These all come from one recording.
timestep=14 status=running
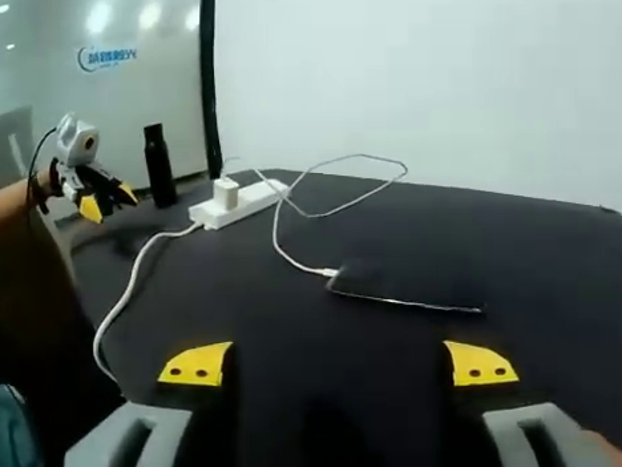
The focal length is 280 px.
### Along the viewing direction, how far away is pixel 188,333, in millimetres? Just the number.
242

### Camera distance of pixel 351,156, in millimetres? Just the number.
751

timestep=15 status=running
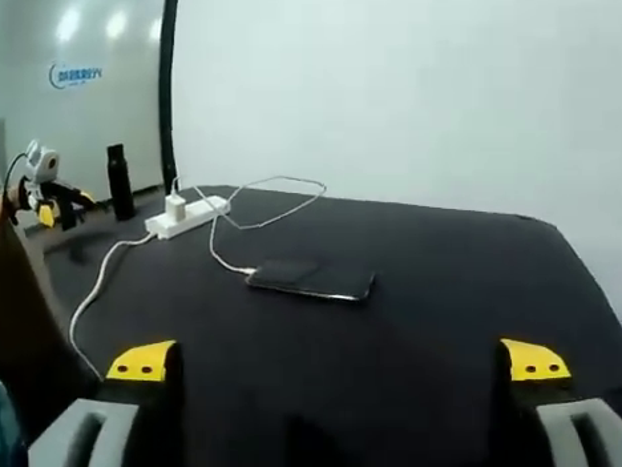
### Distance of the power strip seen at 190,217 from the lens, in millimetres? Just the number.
585

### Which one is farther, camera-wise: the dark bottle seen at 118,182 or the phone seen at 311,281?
dark bottle

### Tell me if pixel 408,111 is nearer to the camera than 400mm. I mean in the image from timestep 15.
no

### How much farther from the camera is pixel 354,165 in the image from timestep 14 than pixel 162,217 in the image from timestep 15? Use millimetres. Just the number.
187

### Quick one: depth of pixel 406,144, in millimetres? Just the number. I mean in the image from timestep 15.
641

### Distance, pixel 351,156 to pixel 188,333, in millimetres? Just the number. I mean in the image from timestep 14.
639

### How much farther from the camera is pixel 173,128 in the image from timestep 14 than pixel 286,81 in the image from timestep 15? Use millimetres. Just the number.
230

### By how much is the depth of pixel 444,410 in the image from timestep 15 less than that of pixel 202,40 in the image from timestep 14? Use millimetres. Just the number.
744

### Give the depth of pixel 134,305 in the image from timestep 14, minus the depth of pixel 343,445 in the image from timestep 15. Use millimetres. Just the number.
129

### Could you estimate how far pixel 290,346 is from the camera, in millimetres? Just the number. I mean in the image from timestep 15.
259

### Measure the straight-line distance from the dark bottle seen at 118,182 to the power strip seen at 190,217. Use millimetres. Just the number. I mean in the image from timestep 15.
298

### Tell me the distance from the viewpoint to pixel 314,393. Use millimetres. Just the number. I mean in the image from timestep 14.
176

